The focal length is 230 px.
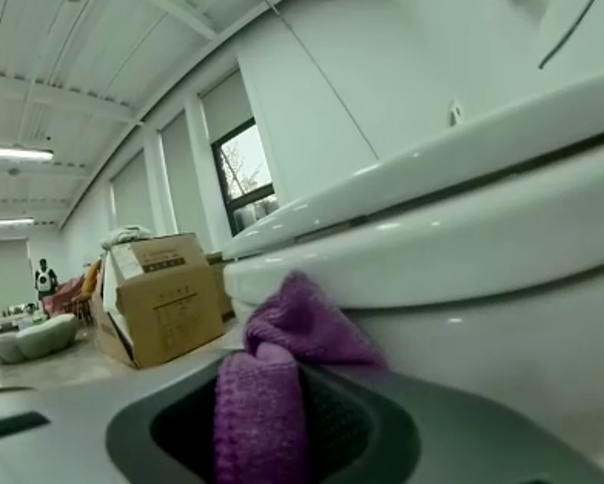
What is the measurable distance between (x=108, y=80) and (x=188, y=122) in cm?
123.1

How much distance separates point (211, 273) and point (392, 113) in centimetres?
164.4

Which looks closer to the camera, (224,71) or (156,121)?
(224,71)

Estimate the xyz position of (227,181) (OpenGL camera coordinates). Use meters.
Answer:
(-0.832, 0.691, -2.470)

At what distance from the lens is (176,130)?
8.767ft

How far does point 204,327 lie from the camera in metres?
1.221

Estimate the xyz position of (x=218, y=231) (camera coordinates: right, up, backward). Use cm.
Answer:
(-90.1, 10.6, -238.9)

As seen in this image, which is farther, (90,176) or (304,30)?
(90,176)

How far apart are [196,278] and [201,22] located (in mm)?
2418

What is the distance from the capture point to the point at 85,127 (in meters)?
2.271

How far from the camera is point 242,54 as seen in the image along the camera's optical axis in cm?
197.8

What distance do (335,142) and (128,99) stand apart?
290.7 cm

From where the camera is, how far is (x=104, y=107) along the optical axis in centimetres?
209.6

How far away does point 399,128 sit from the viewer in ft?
4.963

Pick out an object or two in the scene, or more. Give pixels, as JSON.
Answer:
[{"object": "toilet bowl", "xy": [566, 352]}, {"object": "purple cloth", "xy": [265, 436]}]

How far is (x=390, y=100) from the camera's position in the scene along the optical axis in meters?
1.512

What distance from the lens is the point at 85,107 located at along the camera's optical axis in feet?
6.142

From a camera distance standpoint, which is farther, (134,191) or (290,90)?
(134,191)
